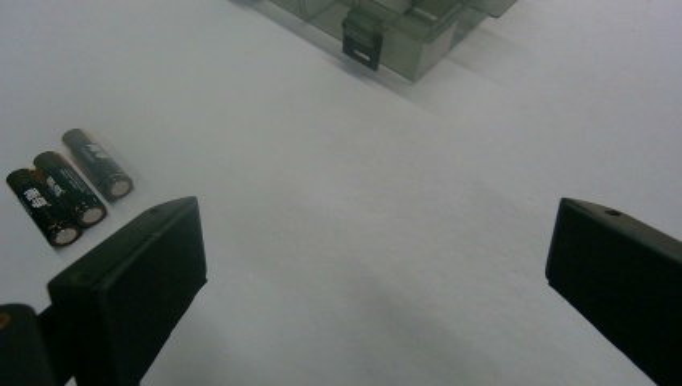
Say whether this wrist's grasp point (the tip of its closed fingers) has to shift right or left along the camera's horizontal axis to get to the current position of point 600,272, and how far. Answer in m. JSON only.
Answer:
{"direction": "right", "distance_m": 0.049}

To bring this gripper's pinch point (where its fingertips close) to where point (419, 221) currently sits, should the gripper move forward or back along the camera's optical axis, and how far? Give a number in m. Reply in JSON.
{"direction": "forward", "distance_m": 0.063}

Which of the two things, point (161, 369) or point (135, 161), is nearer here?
point (161, 369)

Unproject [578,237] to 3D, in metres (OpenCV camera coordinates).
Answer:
(0.057, 0.011, 0.083)

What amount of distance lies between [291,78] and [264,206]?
0.093 metres

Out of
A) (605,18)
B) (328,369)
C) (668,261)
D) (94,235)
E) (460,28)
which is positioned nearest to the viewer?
(668,261)

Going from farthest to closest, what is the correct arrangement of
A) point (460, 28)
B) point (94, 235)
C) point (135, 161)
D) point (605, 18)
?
point (605, 18) → point (460, 28) → point (135, 161) → point (94, 235)

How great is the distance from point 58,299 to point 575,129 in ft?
0.784

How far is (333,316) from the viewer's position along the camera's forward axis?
15.5 cm

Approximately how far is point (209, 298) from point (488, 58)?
0.220m

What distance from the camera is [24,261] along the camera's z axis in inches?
6.70

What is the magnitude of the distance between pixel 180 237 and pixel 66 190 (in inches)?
5.40

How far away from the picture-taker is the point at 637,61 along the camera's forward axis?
0.226 m

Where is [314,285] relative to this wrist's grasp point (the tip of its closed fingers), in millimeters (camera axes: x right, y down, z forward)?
(-21, 36, 49)

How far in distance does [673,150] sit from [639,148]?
0.058 ft

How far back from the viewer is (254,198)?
0.604ft

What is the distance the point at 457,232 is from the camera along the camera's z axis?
0.567ft

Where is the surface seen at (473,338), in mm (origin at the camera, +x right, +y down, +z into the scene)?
(57, 63, 149)

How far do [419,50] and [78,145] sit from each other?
0.196 meters

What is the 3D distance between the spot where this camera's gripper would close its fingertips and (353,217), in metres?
0.065

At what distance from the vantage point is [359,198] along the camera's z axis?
7.20 inches

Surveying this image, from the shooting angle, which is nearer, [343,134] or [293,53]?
[343,134]

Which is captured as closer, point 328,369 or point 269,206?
point 328,369

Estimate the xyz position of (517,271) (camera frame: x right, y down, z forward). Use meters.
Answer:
(0.083, 0.037, 0.163)

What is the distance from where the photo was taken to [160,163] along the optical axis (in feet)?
0.644

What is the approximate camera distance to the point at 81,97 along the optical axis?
0.222 meters

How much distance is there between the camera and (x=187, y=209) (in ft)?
0.272
